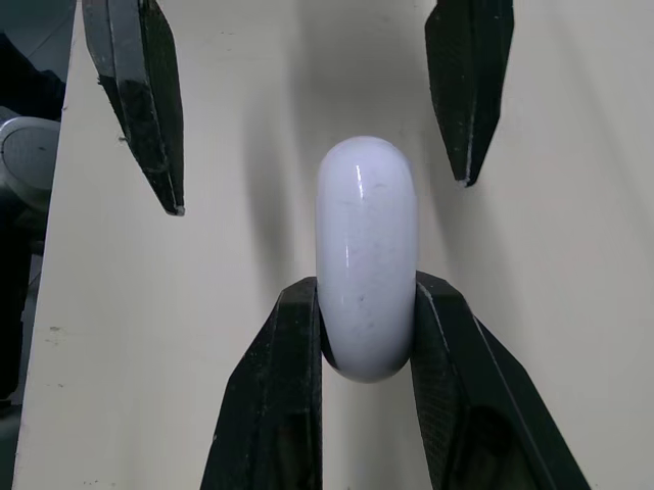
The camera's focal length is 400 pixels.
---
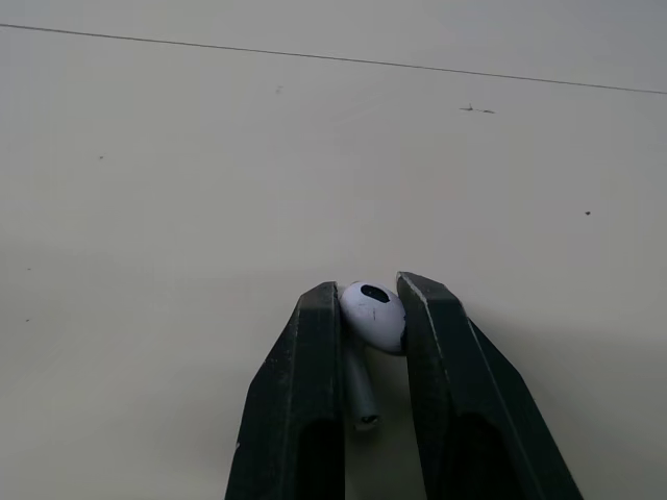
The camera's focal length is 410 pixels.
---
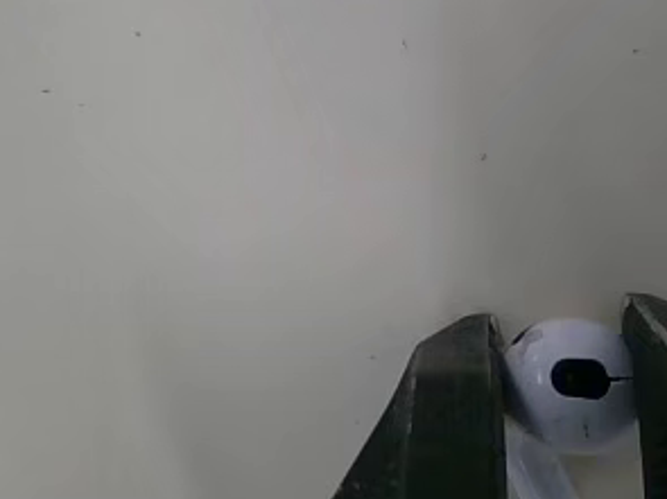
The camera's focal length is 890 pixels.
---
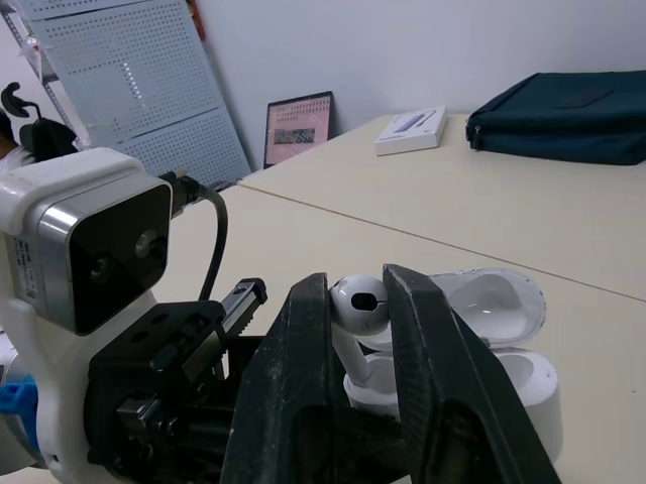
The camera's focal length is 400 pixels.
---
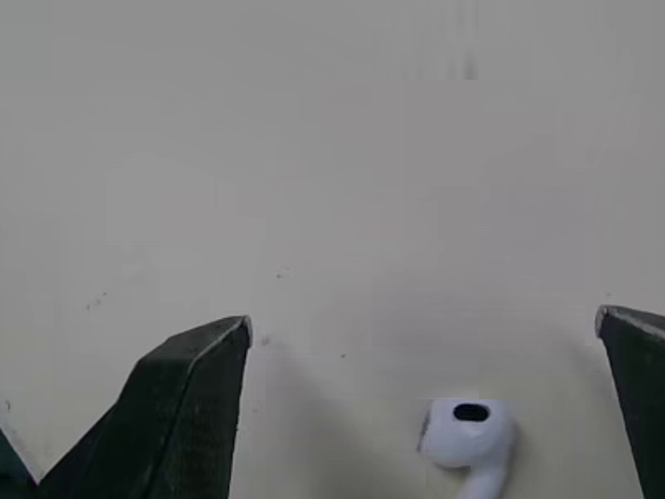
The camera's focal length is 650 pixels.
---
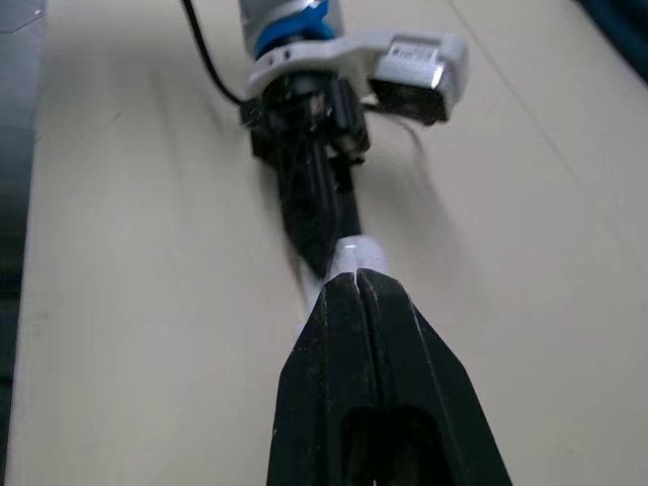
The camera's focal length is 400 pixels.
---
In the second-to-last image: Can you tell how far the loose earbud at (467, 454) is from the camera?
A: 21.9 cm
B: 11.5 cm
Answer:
B
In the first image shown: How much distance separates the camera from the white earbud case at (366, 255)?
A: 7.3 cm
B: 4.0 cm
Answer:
A
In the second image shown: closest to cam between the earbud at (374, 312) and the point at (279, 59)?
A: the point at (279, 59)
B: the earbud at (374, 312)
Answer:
B
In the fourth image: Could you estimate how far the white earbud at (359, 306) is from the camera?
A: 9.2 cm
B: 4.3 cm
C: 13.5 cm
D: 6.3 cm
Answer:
A
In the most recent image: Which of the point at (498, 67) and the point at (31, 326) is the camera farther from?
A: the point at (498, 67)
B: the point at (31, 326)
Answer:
A
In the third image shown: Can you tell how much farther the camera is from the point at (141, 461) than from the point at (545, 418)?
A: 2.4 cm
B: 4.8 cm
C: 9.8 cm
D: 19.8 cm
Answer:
A
